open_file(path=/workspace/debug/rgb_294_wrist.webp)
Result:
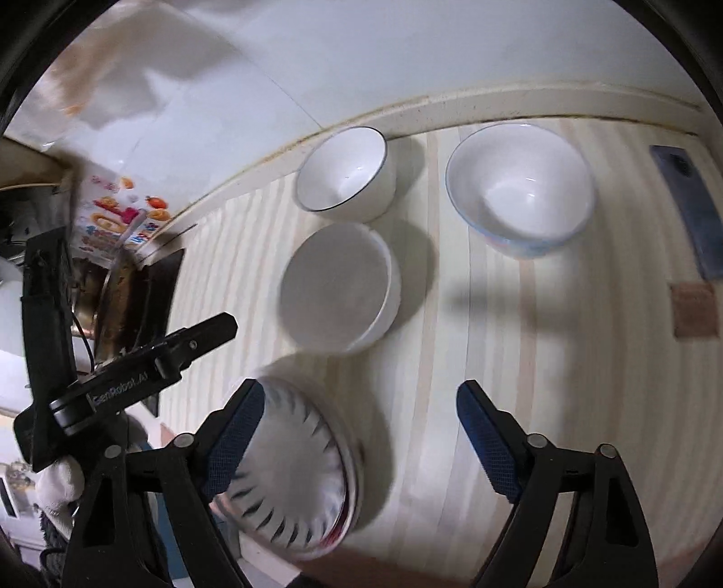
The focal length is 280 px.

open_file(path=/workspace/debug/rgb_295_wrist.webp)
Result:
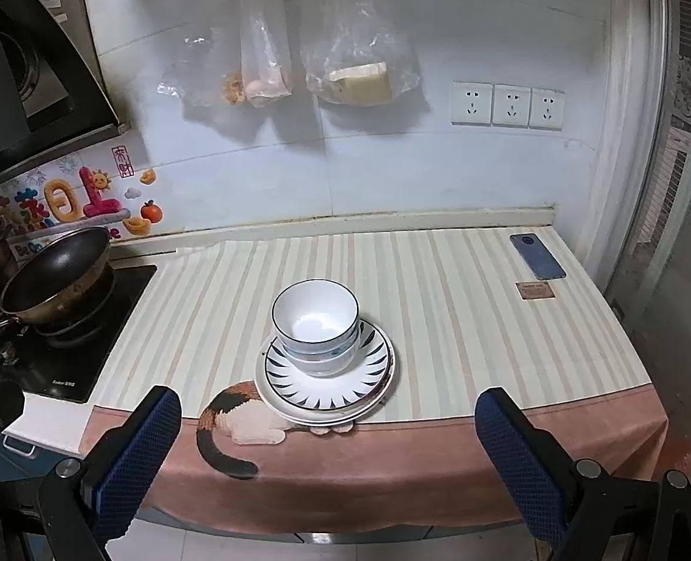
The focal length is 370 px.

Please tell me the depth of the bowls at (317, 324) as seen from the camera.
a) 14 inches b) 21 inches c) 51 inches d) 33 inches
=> b
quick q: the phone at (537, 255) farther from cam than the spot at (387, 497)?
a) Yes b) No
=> a
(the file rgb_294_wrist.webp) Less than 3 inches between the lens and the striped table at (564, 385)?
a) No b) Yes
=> a
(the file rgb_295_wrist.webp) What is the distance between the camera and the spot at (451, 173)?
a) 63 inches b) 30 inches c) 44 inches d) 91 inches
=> b
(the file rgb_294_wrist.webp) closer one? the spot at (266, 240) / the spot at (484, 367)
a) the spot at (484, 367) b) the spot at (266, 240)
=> a
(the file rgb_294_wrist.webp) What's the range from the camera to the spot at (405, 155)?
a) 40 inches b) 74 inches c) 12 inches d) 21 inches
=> c
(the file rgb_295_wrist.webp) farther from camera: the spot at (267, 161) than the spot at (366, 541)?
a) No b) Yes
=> a
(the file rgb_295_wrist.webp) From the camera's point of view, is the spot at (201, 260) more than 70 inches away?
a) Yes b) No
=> b
